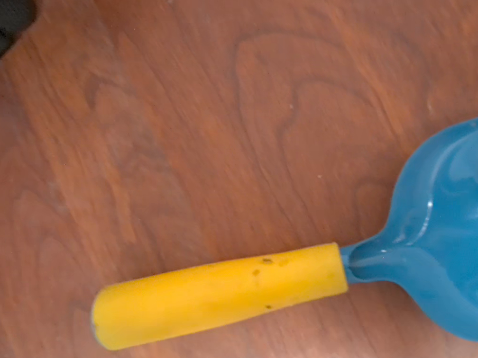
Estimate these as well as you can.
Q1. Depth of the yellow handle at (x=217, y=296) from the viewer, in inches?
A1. Depth: 4.7 inches.

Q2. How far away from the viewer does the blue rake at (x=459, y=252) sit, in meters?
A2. Estimated at 0.112 meters.

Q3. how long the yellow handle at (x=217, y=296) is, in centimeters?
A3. I'd say 10.1 centimeters.

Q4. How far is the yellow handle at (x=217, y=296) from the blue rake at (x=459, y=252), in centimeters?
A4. About 8.8 centimeters.

